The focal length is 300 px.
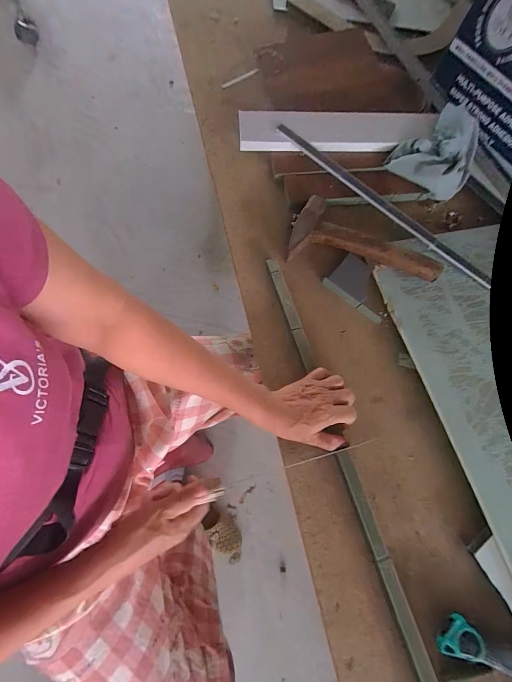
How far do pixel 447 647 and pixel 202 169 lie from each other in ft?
4.413

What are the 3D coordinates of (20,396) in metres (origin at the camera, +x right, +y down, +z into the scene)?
(-0.136, 0.032, 0.171)

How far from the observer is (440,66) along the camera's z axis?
2.129ft

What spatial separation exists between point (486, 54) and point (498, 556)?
0.876 m

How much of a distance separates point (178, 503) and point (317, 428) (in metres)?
0.180

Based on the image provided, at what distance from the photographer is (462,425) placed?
1.338 feet

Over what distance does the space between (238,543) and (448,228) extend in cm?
90.8

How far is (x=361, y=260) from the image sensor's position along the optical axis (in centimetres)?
48.6

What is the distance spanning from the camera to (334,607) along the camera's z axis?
342mm

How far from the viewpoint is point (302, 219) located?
0.493 m

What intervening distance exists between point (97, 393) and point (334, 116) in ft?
2.035

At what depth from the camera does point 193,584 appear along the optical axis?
50.7 centimetres

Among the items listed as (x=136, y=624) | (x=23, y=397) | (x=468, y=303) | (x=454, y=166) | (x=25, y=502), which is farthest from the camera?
(x=454, y=166)

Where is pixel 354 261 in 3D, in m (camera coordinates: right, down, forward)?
(0.161, -0.130, 0.486)

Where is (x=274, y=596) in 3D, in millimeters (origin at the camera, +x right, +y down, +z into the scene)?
(51, 714, 830)

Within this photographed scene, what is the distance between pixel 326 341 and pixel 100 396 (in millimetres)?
315

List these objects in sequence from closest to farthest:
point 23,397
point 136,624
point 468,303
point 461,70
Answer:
1. point 23,397
2. point 136,624
3. point 468,303
4. point 461,70

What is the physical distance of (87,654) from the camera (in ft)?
1.146

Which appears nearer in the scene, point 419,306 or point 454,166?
point 419,306

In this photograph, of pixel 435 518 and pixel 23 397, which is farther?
pixel 435 518

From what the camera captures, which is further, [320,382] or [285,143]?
[285,143]

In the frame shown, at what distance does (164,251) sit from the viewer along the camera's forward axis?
1213 millimetres

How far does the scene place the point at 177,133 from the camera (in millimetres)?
1354
